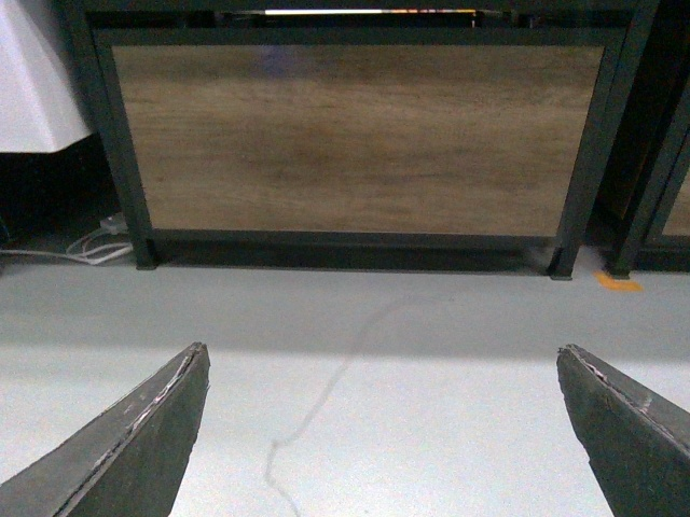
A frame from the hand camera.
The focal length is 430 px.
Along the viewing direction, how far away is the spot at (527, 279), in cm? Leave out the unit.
104.2
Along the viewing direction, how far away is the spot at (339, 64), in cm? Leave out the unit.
79.8
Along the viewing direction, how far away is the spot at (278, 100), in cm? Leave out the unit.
83.6
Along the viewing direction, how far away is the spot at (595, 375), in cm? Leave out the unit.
8.5
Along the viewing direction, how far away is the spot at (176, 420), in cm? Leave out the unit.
8.3
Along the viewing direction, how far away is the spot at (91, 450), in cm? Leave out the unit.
6.6
